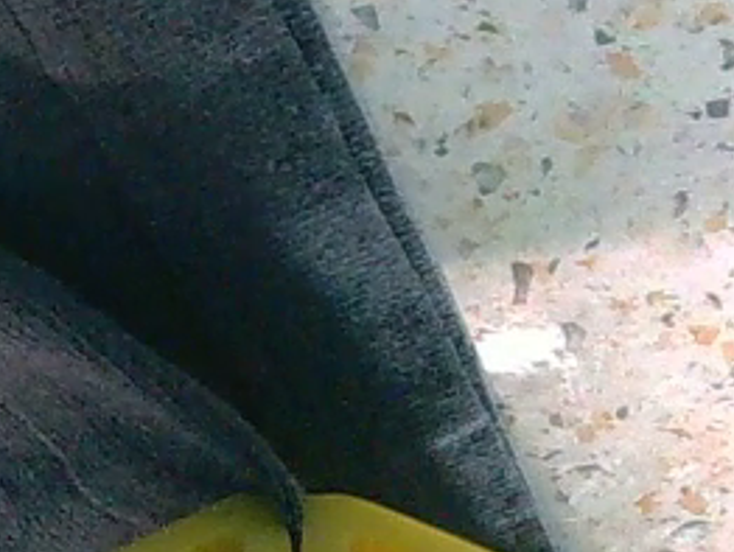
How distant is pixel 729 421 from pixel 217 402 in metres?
0.052

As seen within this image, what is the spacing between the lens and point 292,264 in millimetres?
107

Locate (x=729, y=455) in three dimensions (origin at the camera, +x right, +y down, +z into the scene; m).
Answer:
(0.037, 0.018, 0.119)

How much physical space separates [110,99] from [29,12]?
0.43 inches

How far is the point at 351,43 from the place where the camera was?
3.87 inches

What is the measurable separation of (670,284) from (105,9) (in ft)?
0.195

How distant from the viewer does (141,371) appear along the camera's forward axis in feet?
0.340

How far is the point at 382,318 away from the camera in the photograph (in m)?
0.110

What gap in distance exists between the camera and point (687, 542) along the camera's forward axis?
0.410 ft

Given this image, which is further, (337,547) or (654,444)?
(654,444)

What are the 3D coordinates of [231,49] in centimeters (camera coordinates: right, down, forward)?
(-1.2, -2.1, 9.7)

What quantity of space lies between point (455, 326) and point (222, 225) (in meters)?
0.026

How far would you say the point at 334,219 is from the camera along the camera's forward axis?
0.105 m

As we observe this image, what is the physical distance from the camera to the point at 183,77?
99 millimetres

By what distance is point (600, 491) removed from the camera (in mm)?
122

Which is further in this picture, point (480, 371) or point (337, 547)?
point (480, 371)

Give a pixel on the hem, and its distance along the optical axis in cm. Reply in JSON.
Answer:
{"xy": [225, 413], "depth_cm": 10.5}
